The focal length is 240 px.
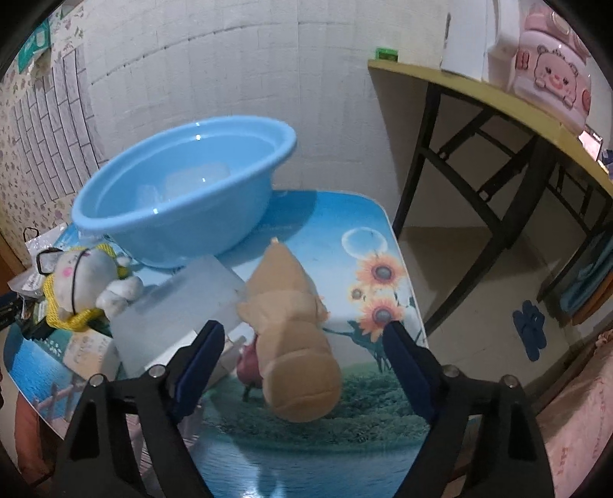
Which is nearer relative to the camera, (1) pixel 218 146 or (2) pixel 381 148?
(1) pixel 218 146

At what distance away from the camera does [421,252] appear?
0.922 metres

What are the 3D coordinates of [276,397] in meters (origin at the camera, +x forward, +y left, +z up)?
(0.102, 0.014, -0.069)

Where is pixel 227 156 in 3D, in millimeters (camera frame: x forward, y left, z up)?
(296, 109, 144)

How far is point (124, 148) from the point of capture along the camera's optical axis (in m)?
0.559

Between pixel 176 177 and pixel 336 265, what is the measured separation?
0.263 meters

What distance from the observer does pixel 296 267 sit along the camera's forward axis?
155 millimetres

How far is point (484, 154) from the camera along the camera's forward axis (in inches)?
25.17

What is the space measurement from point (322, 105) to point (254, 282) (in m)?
0.628

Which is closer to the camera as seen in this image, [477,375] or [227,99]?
[227,99]

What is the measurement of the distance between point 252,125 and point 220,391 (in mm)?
299

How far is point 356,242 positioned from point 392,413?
16.7 centimetres

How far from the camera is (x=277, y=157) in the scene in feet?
0.546

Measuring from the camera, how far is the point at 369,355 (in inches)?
6.21

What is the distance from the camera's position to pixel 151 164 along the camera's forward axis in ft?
0.867

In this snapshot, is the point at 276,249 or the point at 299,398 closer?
the point at 299,398

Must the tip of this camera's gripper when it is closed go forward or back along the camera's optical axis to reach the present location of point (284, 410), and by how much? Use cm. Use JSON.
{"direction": "back", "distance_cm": 2.9}

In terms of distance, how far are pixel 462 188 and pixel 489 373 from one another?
668 mm

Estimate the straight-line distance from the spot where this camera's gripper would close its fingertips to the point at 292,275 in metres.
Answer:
0.034

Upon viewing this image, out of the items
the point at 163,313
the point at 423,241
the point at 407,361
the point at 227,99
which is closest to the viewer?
the point at 407,361

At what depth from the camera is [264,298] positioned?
0.141 meters

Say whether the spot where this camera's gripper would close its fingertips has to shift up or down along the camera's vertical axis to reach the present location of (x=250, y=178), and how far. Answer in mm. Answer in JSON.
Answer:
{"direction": "up", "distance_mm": 90}

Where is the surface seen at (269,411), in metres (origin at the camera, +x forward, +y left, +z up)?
(0.130, 0.023, -0.101)

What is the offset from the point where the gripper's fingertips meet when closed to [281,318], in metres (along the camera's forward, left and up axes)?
(0.005, 0.015, 0.001)

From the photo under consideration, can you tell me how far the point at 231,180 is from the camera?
14.2 centimetres

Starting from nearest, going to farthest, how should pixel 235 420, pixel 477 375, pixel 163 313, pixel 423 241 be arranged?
1. pixel 235 420
2. pixel 163 313
3. pixel 477 375
4. pixel 423 241

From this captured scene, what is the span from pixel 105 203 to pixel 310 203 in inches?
10.12
